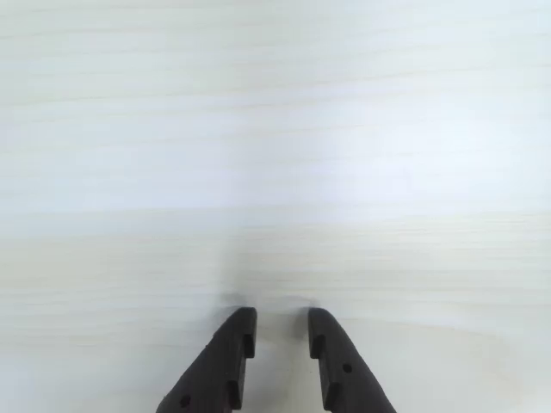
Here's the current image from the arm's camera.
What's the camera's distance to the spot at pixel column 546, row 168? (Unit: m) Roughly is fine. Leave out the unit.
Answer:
0.12
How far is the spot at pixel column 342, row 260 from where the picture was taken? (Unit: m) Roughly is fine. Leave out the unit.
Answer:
0.13
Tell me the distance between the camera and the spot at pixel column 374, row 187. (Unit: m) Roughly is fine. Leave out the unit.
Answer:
0.12
